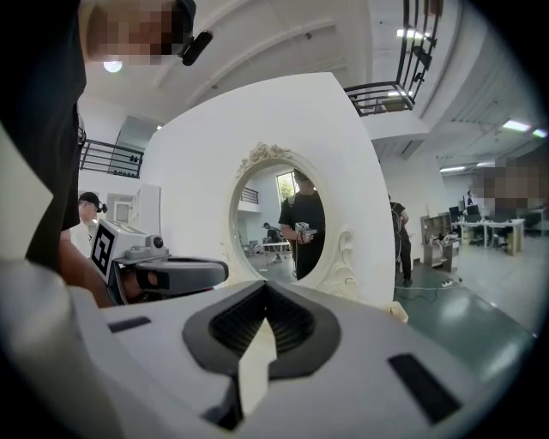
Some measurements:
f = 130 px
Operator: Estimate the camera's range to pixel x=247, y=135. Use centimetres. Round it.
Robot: 66 centimetres
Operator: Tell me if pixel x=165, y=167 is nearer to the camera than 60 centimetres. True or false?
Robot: false
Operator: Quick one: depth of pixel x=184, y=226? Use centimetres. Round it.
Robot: 94 centimetres
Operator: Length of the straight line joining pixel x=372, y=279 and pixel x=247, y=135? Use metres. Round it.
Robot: 0.90 metres
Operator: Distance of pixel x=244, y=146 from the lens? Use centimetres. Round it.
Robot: 66 centimetres
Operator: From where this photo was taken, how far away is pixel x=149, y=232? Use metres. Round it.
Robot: 1.17 metres
